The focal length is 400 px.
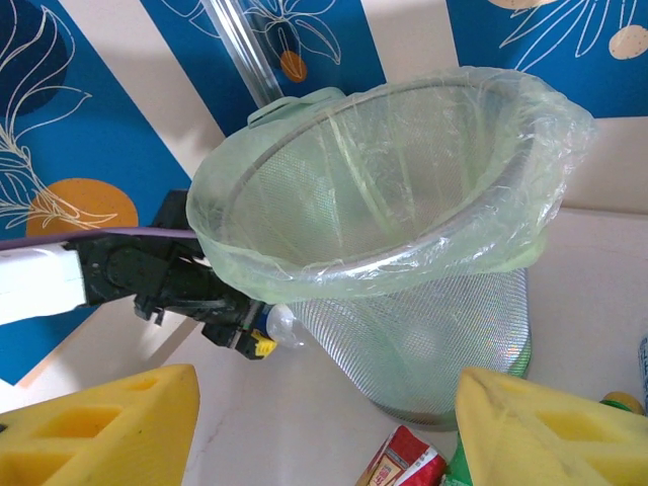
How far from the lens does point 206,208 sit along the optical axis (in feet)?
1.123

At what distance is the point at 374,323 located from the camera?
289mm

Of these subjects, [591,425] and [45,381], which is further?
[45,381]

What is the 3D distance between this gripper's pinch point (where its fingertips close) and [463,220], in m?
0.160

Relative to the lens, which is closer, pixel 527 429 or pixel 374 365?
pixel 527 429

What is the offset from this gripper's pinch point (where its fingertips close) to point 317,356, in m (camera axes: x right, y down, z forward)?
(-0.008, 0.126, 0.463)

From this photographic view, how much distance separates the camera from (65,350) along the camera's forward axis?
62.4cm

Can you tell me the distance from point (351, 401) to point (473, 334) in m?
0.230

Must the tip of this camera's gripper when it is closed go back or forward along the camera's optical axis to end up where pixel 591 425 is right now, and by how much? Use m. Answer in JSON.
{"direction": "back", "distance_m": 0.025}

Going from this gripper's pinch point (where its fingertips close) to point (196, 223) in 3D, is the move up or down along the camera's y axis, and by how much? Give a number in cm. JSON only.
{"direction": "up", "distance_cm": 4.9}

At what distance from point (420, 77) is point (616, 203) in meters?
0.360

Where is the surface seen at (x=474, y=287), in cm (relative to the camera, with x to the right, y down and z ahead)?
(10.6, 3.1, 27.7)

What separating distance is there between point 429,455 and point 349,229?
25.8 cm

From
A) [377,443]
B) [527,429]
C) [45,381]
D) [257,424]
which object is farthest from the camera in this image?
[45,381]

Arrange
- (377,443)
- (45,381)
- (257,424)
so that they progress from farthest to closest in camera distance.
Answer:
1. (45,381)
2. (257,424)
3. (377,443)

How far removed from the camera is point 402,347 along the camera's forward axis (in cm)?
31.0

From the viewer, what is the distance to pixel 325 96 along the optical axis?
649 millimetres

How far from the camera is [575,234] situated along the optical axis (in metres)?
0.532

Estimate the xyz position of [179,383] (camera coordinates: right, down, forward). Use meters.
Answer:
(-0.030, 0.029, 0.083)

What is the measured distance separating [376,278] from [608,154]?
451 millimetres

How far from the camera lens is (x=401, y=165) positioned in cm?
45.8

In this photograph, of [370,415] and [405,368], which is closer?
[405,368]

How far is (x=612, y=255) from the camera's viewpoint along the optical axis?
487mm

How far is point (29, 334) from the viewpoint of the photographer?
584 millimetres

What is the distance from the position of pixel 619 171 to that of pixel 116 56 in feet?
2.411

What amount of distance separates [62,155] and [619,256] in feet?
2.504

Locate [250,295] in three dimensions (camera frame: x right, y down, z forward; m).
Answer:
(-0.053, 0.038, 0.293)
